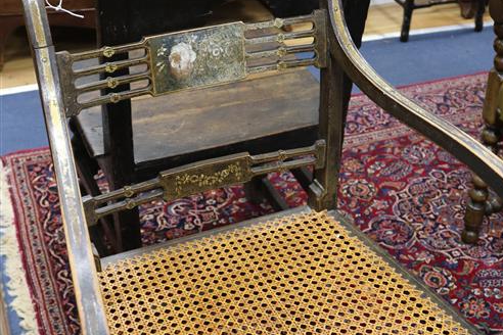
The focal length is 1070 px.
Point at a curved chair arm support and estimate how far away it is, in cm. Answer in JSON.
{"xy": [75, 218], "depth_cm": 129.8}
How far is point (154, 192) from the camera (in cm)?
158.5
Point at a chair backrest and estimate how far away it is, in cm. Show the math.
Pixel: (204, 69)
Edges: (27, 14), (343, 109)
Apparent size = √((343 - 27)² + (109 - 14)²) = 330 px
Actual size ≈ 47.0 cm
Depth = focal length · actual size / apparent size = 1070 · 47.0 / 330 = 152.4 cm
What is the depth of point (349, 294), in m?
1.551
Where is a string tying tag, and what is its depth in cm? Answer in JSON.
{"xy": [58, 9], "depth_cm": 146.3}
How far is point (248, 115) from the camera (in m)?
1.918
